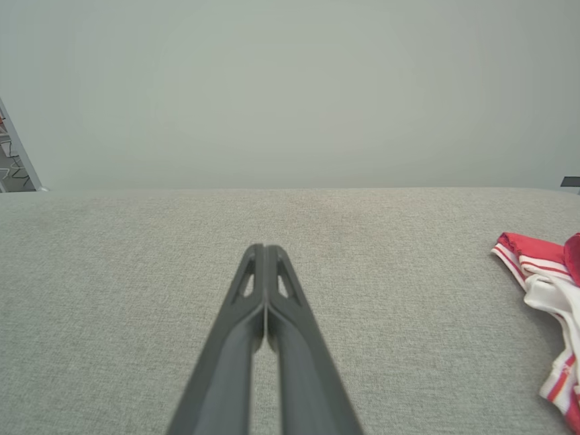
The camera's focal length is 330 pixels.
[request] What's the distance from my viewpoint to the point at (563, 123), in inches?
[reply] 22.6 in
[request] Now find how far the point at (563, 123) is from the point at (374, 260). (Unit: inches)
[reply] 19.1 in
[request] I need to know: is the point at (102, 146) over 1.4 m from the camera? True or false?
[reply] false
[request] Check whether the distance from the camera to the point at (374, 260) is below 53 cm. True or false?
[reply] true
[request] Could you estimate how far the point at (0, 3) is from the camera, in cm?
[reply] 55.9 cm
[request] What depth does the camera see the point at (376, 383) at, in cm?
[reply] 21.6 cm
